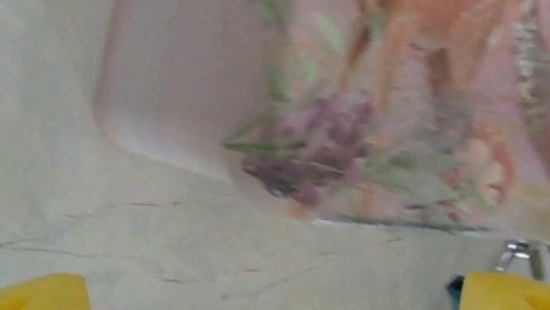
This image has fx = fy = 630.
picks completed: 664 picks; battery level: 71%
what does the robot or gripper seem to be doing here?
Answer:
it seems to be moving over or towards a pink item with a floral design on a pale surface, though it's not clear what it'll do with it.
By how much should the gripper move forward to bring its tips level with the pink rectangular tin at (x=247, y=2)? No need to be exact.
Answer:
Approximately 36 millimeters.
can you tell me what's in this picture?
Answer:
a blurry close view of a pink, rounded-corner object with purple flowers and green leaves printed on it, on a pale cracked or veined surface, with yellow gripper tips at the bottom corners and a bit of something shiny and metallic at the lower right.
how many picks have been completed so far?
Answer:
664 picks have been completed so far.
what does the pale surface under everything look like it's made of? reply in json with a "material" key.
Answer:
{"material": "stone or a marble-look material"}
